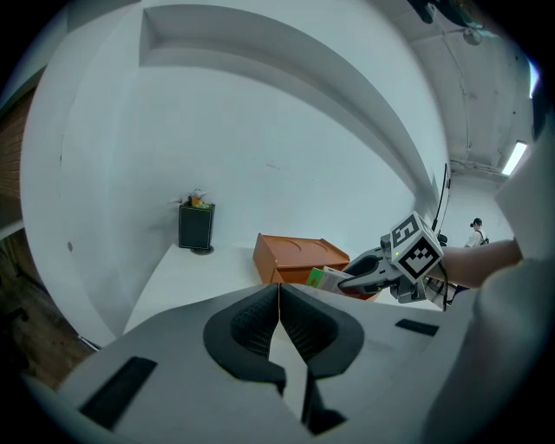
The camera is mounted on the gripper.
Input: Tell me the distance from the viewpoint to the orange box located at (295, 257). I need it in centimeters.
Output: ~33.7 cm.
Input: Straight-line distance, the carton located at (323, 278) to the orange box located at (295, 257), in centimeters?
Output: ~9.7 cm.
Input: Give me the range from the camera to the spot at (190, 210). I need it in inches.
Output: ~13.7 in.
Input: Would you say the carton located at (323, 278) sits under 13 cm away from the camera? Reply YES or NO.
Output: NO.
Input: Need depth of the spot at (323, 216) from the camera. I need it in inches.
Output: ~24.8 in.
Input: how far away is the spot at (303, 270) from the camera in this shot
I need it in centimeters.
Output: ~32.0 cm.
